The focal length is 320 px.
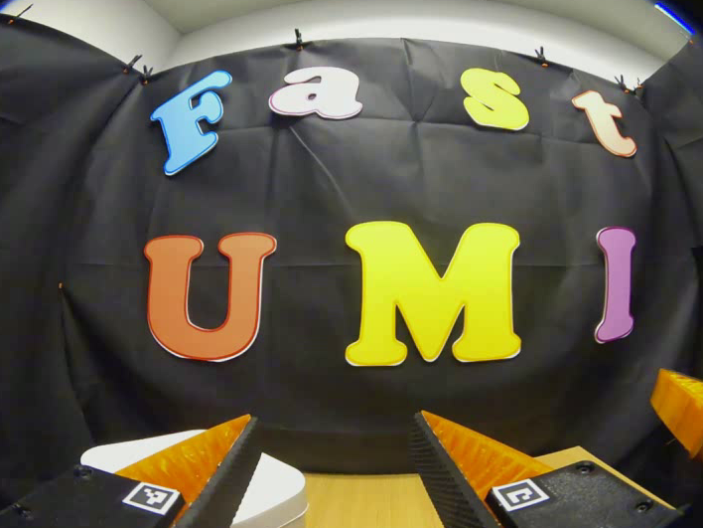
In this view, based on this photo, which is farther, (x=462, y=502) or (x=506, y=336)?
(x=506, y=336)

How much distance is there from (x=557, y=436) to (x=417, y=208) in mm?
663

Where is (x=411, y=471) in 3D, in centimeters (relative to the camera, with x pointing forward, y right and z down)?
(53.1, 13.3, 49.5)

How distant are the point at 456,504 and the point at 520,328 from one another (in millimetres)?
564

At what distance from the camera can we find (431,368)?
0.546m

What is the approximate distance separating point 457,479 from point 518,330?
21.89 inches

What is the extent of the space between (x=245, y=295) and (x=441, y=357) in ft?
1.289

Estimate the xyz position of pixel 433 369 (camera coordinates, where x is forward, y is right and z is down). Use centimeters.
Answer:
(54.6, 15.4, 21.9)

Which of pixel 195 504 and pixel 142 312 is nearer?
pixel 195 504

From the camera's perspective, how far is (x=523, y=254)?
569mm

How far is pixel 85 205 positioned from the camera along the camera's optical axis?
1.971 feet

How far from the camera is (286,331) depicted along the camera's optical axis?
0.568 metres

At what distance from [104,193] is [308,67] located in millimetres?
649

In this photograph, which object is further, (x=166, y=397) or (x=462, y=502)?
(x=166, y=397)

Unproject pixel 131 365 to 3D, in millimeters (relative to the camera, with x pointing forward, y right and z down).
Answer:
(558, -497, 249)

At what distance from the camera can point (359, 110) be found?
2.177ft

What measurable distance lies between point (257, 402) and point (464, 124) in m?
0.826

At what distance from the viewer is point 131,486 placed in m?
0.049

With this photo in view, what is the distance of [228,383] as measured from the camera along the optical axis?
0.554 metres

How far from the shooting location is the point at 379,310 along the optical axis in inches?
22.30

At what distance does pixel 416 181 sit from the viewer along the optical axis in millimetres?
621
